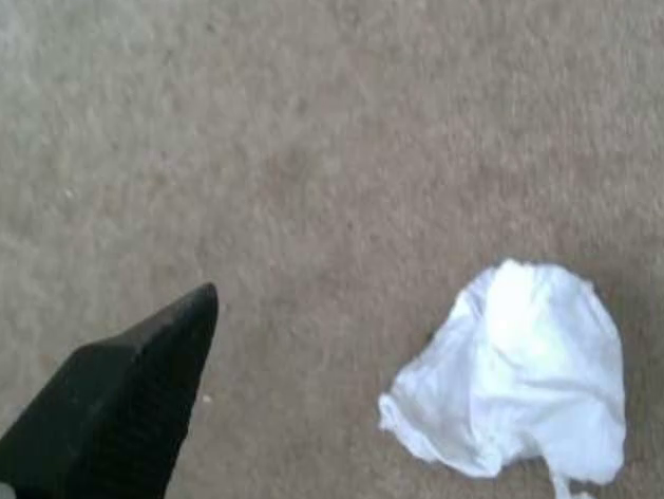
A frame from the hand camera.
Q1. Determine whether the white tissue wad is narrower than 2 inches. True or false?
A1. false

Q2. Estimate the distance between the camera and the white tissue wad. (Unit: inches) Spell it out.
A2. eight inches

